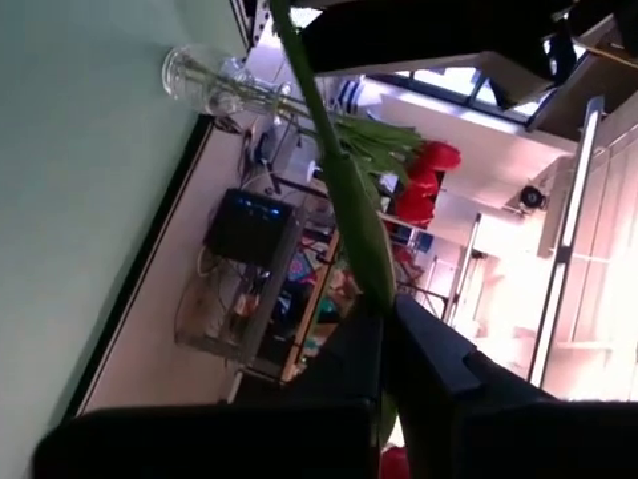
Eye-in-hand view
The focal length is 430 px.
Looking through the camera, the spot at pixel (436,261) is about 482 cm away.
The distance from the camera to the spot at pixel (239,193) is 326 cm.
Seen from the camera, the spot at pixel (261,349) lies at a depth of 332 cm.
